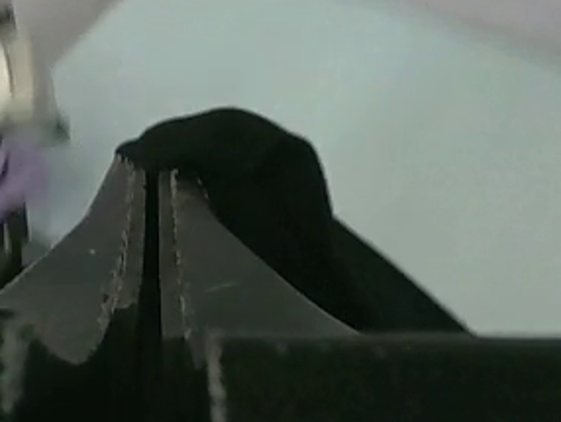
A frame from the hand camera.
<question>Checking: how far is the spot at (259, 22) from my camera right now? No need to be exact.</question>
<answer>approximately 875 mm</answer>
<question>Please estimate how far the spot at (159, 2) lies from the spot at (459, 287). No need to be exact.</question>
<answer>approximately 513 mm</answer>
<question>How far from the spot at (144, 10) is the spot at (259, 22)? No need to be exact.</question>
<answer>approximately 164 mm</answer>
